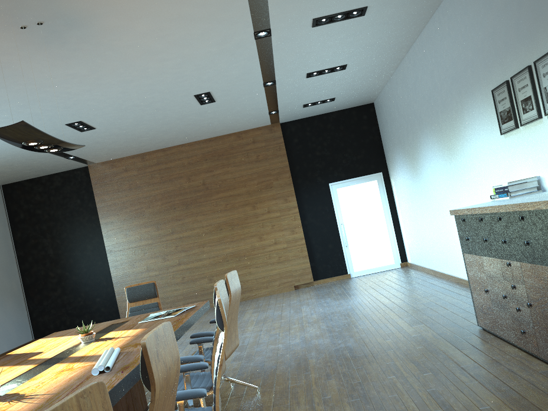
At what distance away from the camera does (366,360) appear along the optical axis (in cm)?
496

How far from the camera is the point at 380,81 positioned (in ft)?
32.7

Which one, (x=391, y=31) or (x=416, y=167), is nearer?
(x=391, y=31)

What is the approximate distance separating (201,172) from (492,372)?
8.67 meters

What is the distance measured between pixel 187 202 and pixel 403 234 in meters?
4.83

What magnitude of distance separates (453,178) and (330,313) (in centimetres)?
265

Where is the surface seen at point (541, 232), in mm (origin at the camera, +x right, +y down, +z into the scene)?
(1814, 183, 3560)

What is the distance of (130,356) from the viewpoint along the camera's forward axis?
11.0 feet

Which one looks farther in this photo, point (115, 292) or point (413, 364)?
point (115, 292)

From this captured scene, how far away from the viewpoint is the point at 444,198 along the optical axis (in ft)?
26.4

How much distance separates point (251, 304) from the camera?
423 inches

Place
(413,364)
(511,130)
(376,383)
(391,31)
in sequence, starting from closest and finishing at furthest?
1. (376,383)
2. (413,364)
3. (511,130)
4. (391,31)

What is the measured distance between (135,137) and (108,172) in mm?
1988

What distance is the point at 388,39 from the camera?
299 inches

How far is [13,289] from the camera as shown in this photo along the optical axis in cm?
1147

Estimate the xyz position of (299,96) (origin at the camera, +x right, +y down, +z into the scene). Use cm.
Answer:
(47, -200, 975)

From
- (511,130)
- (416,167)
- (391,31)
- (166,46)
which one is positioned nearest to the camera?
(511,130)

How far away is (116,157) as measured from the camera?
11.7 m

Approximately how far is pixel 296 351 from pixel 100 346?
2.52m

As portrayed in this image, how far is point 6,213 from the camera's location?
11890 millimetres

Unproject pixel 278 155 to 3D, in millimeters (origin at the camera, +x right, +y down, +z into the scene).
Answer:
(97, -1103, 11682)

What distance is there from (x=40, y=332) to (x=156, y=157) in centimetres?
482

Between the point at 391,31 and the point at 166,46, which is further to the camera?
the point at 391,31
